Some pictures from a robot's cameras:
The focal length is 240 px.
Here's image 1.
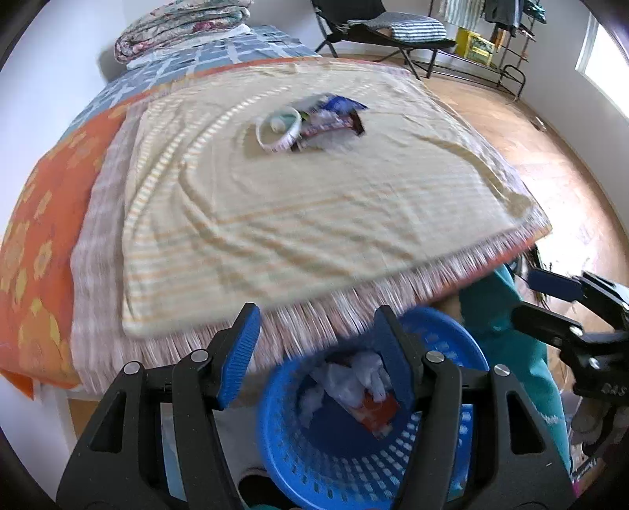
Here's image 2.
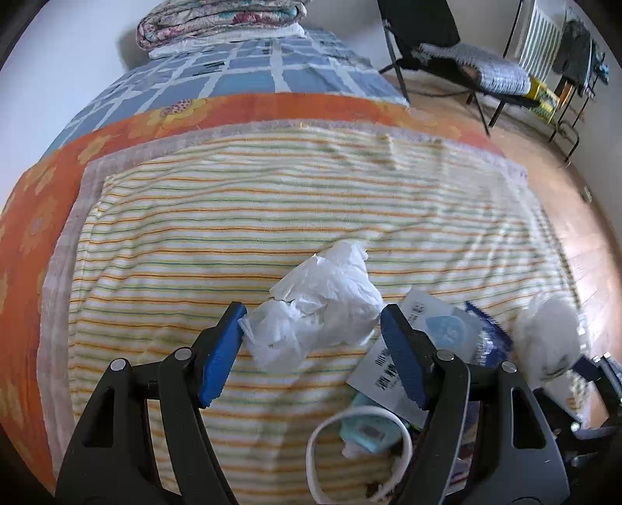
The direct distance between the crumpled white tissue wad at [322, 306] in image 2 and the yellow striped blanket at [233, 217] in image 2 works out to 94mm.
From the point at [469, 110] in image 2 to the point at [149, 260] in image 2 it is 1819mm.
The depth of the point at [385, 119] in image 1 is 307mm.
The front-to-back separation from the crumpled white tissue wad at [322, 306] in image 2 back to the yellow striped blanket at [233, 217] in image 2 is 52mm.
